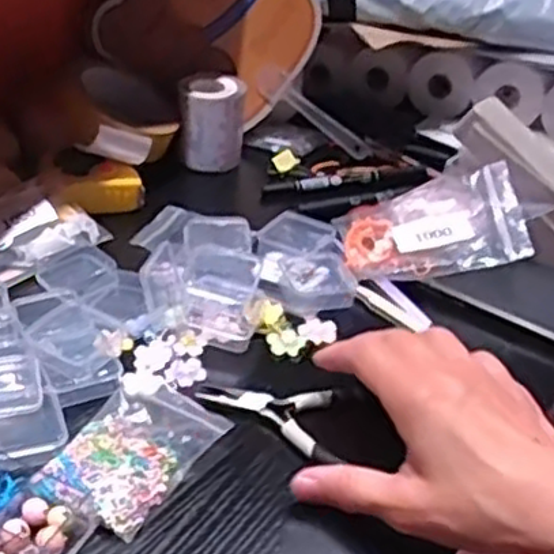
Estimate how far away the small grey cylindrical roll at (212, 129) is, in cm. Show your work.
Edges: (212, 75), (212, 173)
Physical span ≈ 8.1 cm
Span in pixels = 173 - 75 = 98 px
Focal length ≈ 840 px
Depth = focal length · physical span / span in pixels = 840 · 8.1 / 98 = 69.4 cm
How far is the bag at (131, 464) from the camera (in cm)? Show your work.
Edges: (32, 487), (231, 423)
Physical span ≈ 11.2 cm
Span in pixels = √((231 - 32)² + (487 - 423)²) = 209 px
Depth = focal length · physical span / span in pixels = 840 · 11.2 / 209 = 45.0 cm
